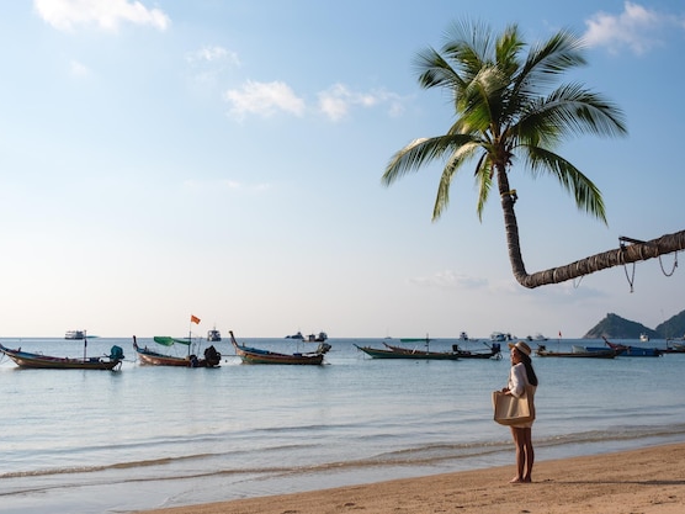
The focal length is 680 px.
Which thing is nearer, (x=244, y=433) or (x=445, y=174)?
(x=445, y=174)

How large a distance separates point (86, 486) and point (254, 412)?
627 inches

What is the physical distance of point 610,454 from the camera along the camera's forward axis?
1466 cm

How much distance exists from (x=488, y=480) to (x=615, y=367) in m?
66.1

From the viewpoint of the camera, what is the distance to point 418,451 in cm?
1664

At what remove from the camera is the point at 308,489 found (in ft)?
38.1

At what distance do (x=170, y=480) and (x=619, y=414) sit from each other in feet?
63.4

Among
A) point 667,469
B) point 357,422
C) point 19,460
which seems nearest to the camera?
point 667,469

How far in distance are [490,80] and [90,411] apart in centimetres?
2444

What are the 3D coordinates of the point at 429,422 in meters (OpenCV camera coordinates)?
(3.11, 5.91, 24.20)

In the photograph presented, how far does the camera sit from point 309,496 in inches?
406

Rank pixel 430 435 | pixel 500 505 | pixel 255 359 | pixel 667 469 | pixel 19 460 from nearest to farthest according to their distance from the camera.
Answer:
pixel 500 505 → pixel 667 469 → pixel 19 460 → pixel 430 435 → pixel 255 359

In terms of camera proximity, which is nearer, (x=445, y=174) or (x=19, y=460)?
(x=445, y=174)

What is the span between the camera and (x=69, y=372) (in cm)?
5676

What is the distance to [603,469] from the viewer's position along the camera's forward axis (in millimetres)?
11566

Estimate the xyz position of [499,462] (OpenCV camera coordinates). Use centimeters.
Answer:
(331, 434, 1430)

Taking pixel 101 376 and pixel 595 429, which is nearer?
pixel 595 429

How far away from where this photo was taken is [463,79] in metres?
12.2

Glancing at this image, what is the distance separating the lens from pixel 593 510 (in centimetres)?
745

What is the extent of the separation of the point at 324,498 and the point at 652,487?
451 centimetres

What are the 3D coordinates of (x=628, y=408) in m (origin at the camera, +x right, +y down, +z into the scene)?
(12.24, 6.48, 29.03)

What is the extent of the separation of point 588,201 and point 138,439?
15107 millimetres

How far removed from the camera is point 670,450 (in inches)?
573
